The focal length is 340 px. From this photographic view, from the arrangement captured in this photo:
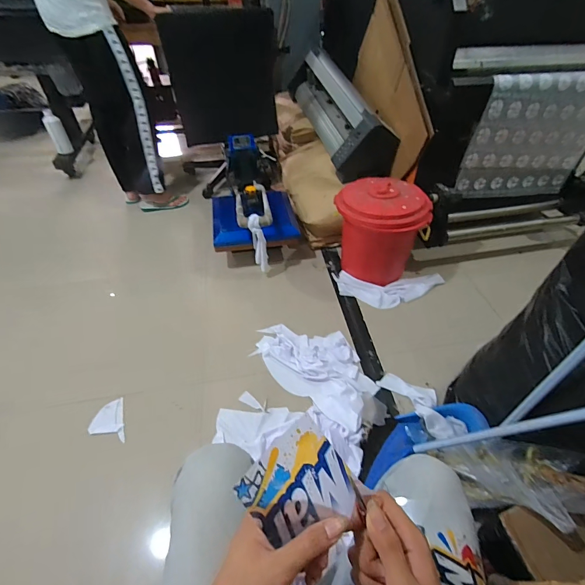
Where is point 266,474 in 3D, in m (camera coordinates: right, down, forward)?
(-0.023, 0.166, 0.317)

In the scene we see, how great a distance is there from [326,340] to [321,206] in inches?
25.14

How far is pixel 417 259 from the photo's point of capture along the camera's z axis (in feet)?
5.177

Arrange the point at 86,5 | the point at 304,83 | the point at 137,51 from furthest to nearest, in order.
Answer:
the point at 137,51, the point at 304,83, the point at 86,5

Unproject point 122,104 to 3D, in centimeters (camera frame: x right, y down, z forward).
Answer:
(-80.2, -89.0, 163.1)

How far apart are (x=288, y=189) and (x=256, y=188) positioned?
0.283 metres

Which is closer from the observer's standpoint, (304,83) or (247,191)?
(247,191)

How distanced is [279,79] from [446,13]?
132.4cm

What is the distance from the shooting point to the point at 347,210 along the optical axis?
1329mm

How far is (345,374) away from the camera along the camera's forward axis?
115.6 centimetres

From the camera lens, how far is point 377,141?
5.101 feet

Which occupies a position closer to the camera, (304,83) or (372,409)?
(372,409)

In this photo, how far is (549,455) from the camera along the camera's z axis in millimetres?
765

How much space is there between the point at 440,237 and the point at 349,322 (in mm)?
547

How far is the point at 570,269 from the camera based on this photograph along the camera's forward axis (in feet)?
2.512

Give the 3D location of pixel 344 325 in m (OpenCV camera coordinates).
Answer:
(0.207, 0.126, 1.326)

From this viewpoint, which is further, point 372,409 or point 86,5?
point 86,5

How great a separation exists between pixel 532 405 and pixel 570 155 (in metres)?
1.416

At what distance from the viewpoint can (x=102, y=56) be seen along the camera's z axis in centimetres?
149.8

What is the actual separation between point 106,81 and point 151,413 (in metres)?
1.483

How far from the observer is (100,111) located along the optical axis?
67.35 inches

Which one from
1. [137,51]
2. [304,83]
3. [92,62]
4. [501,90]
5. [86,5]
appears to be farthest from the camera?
[137,51]

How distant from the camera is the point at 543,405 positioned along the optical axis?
0.752 meters
